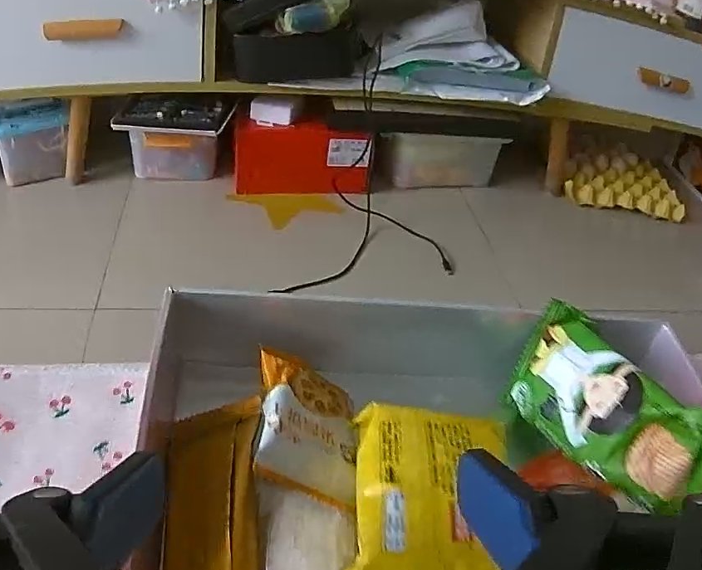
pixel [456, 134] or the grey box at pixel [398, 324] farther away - pixel [456, 134]
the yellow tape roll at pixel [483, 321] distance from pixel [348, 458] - no yellow tape roll visible
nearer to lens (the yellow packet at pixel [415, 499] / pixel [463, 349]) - the yellow packet at pixel [415, 499]
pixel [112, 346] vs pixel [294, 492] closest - pixel [294, 492]
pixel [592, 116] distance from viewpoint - 101 cm
